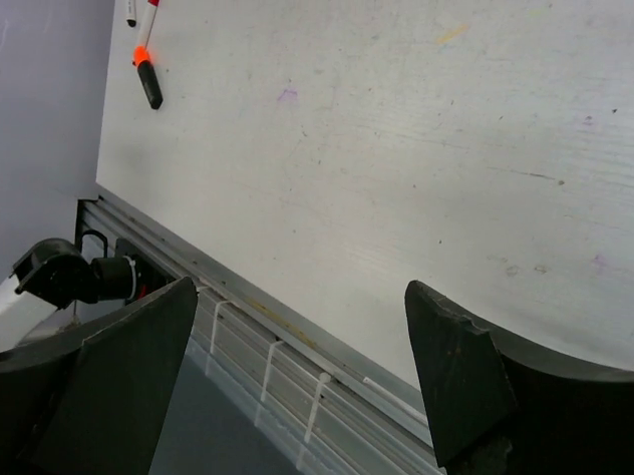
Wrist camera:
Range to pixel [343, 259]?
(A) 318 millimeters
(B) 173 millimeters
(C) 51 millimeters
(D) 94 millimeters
A
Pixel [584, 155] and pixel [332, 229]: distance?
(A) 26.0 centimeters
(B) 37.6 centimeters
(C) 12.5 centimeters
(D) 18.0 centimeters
D
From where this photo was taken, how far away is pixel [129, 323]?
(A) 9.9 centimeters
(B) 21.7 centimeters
A
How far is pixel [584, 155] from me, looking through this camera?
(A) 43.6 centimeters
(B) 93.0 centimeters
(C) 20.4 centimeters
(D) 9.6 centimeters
C
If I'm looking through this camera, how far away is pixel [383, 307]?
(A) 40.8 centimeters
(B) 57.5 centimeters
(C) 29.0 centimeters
C
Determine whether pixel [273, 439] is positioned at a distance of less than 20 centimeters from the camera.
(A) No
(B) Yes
A
